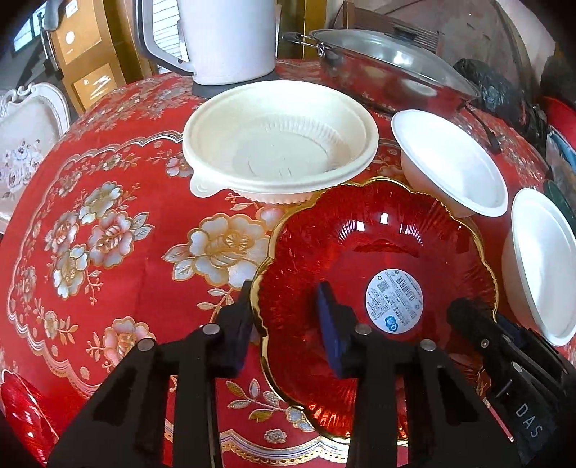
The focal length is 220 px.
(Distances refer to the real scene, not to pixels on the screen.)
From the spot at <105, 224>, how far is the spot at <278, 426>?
20.7 cm

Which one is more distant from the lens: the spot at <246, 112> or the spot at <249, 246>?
the spot at <246, 112>

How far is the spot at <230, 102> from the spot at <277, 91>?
4.5 cm

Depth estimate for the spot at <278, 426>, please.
9.0 cm

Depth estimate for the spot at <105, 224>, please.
15.2 cm

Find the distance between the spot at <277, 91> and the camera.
17.9 cm

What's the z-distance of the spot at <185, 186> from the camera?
17.1 cm

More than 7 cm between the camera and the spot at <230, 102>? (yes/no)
yes

